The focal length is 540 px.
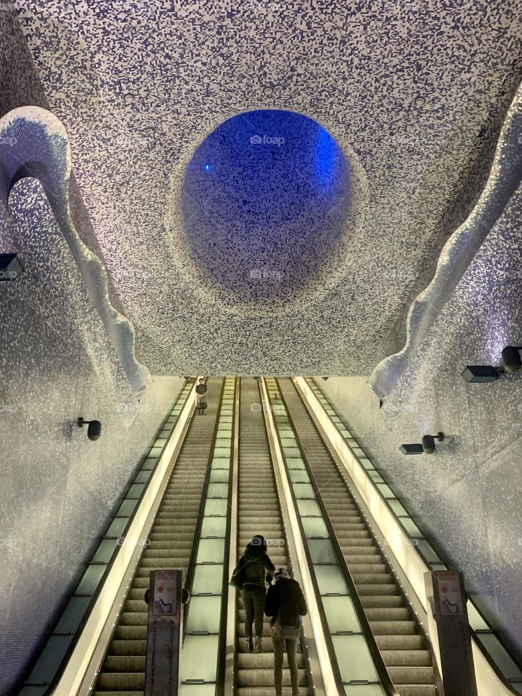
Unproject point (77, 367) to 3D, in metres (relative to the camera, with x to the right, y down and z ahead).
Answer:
(-1.87, 0.20, 5.43)

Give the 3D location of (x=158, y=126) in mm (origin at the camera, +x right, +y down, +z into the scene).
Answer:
(-805, -1725, 4249)

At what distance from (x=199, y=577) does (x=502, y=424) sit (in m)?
3.88

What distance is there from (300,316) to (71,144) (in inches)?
123

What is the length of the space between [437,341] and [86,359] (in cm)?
383

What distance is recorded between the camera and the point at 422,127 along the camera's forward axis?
14.1ft

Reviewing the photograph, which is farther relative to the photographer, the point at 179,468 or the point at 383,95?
the point at 179,468

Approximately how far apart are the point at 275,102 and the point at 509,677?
4839mm

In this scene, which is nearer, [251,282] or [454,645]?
[454,645]

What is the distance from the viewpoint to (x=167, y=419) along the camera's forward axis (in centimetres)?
1244

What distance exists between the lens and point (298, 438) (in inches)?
427

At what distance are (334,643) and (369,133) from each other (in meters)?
4.55

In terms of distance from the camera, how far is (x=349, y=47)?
3738 mm

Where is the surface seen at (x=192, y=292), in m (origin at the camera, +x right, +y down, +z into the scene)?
(-0.78, -0.63, 6.08)

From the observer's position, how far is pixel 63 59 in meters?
3.69

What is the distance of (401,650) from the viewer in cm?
529

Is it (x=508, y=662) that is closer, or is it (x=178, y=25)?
(x=178, y=25)

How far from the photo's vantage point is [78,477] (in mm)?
5659

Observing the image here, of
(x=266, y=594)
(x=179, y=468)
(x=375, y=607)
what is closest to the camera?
(x=266, y=594)

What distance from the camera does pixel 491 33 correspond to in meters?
3.64

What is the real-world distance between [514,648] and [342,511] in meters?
4.21

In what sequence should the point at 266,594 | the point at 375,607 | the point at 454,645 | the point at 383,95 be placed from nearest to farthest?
the point at 454,645
the point at 383,95
the point at 266,594
the point at 375,607

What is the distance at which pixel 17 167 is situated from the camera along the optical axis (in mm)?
3614
